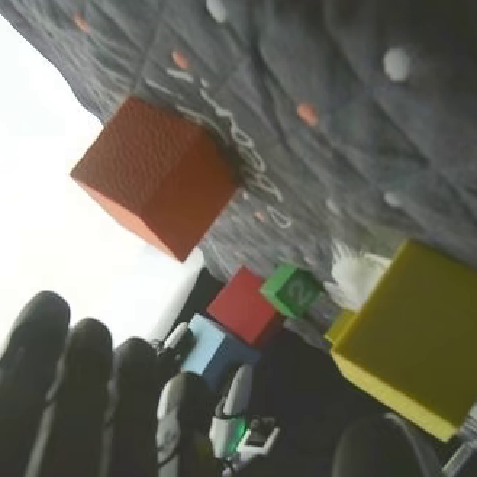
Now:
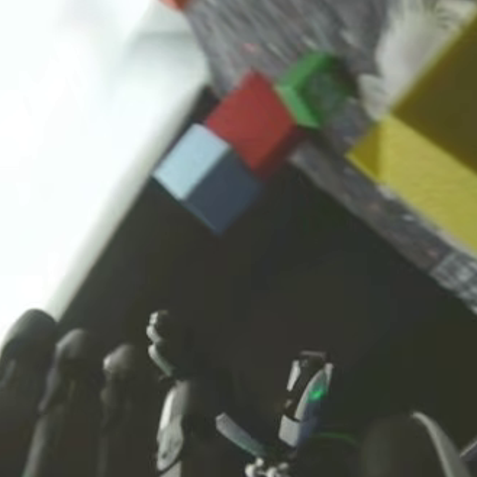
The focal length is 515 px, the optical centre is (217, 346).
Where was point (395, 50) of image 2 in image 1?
[343, 274]
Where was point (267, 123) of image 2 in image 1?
[260, 309]
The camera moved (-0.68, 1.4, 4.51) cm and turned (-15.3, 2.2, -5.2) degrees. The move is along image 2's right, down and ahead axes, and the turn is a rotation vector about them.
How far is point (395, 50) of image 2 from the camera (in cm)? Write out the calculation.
Same point in image 1: (343, 274)
Lens distortion: too large to triangulate
Depth ~ 16.3 cm
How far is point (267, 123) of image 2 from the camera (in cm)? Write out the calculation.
Same point in image 1: (260, 309)
Lens distortion: too large to triangulate
Depth ~ 30.7 cm
